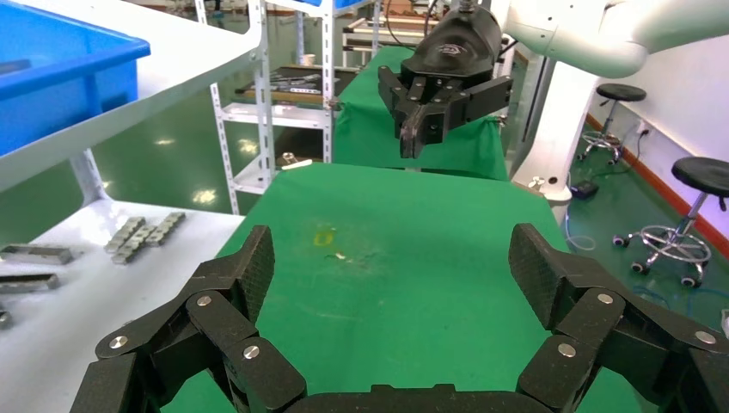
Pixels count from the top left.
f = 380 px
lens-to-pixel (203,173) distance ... 252 cm
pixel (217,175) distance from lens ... 252 cm
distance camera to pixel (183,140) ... 293 cm
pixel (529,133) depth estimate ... 187 cm
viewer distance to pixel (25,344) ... 57 cm
